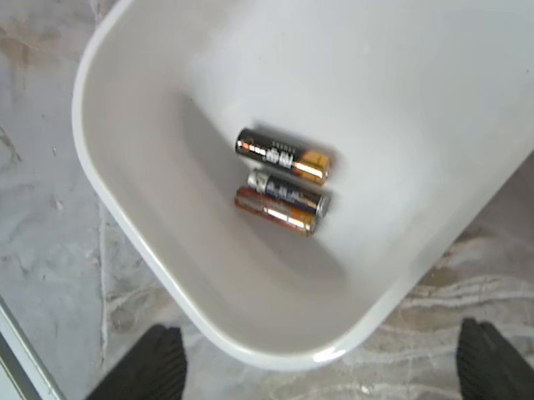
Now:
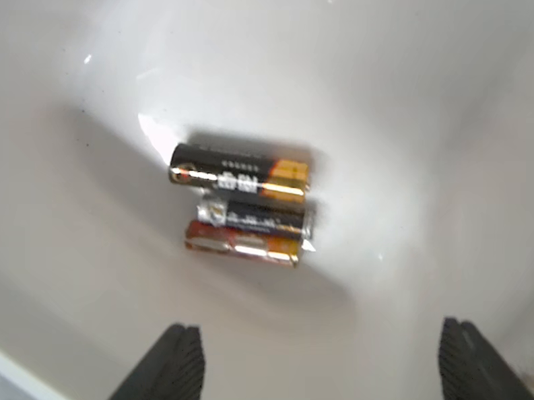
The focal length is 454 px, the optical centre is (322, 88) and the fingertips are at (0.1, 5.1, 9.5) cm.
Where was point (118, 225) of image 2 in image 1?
[193, 176]
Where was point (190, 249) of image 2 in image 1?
[237, 206]
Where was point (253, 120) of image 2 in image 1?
[300, 122]
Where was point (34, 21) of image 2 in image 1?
[185, 32]
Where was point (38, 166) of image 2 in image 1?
[156, 121]
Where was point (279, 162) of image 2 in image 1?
[309, 151]
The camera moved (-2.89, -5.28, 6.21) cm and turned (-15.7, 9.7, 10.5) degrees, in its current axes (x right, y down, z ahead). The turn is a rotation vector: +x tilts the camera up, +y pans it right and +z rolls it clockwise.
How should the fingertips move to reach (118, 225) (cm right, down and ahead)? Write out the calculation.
Same point in image 1: (193, 176)
Lens distortion: small
Without the rotation = (193, 176) rotated by (15.7, -9.7, -10.5) degrees = (117, 83)
Shift in y = 83 - 225 = -142 px
Pixels from centre = 83 - 88 = -5 px
Depth = (focal length * move down - pixels from centre * move ahead) / shift = (454 * (-5.28) - (-5) * 6.21) / (-142) = (-2397.12 - (-31.05)) / (-142) = -2366.07 / (-142) = 16.7 cm
Right of the camera ≈ -7.5 cm
Down from the camera ≈ 4.7 cm
From the fingertips = (right, down, depth) - fingertips = (-7.5, 4.7, 16.7) - (0.1, 5.1, 9.5) = (-7.6, -0.4, 7.2) cm
Is that point where the fingertips would close? no
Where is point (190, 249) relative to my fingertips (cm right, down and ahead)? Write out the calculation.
Same point in image 1: (237, 206)
Lens distortion: small
Without the rotation = (237, 206) rotated by (15.7, -9.7, -10.5) degrees = (171, 102)
Shift in y = 102 - 249 = -147 px
Pixels from centre = 102 - 88 = 14 px
Depth = (focal length * move down - pixels from centre * move ahead) / shift = (454 * (-5.28) - 14 * 6.21) / (-147) = (-2397.12 - 86.94) / (-147) = -2484.06 / (-147) = 16.9 cm
Right of the camera ≈ -4.9 cm
Down from the camera ≈ 5.6 cm
From the fingertips = (right, down, depth) - fingertips = (-4.9, 5.6, 16.9) - (0.1, 5.1, 9.5) = (-5.0, 0.5, 7.4) cm
Is that point where the fingertips would close? no
